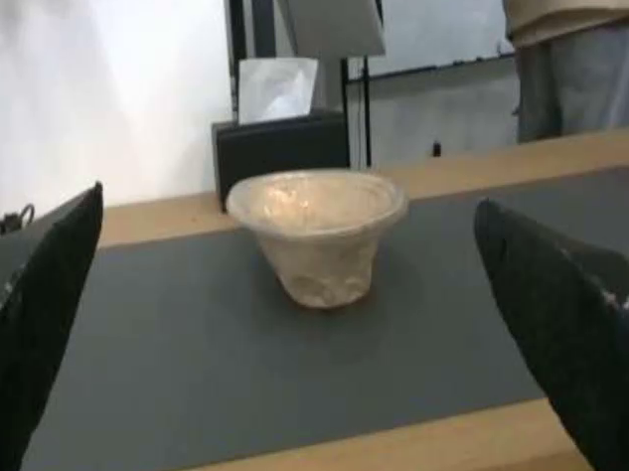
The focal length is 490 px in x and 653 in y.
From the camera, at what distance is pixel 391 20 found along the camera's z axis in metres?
3.100

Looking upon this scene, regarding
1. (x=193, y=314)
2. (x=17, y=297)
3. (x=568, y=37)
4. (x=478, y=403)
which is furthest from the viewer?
(x=568, y=37)

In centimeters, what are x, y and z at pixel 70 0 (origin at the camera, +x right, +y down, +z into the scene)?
(-41.5, -30.1, 76.2)

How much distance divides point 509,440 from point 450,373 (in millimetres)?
57

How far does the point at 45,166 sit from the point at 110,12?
9.22 inches

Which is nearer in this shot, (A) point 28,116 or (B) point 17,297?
(B) point 17,297

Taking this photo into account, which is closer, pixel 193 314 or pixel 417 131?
pixel 193 314

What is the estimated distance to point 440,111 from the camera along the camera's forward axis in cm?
334.9

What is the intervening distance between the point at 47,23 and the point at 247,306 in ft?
1.969

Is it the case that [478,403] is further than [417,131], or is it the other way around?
[417,131]

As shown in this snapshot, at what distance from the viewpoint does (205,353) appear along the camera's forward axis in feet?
1.241

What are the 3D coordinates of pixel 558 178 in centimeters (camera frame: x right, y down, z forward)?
(33.8, -6.1, 72.2)

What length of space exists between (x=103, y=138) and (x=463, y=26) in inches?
111.65

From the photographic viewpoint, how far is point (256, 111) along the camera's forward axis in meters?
0.757

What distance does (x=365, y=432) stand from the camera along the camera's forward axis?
11.74 inches

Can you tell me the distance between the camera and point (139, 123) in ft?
2.689

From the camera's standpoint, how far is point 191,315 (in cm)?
43.5

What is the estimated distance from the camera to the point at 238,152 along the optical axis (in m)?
0.709

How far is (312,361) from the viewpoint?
0.362 meters

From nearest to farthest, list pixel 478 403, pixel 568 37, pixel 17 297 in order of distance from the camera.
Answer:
1. pixel 17 297
2. pixel 478 403
3. pixel 568 37

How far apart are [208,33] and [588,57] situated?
941 mm

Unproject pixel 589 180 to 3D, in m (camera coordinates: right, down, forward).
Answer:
(0.371, -0.057, 0.707)

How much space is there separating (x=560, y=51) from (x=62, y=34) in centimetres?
115.7
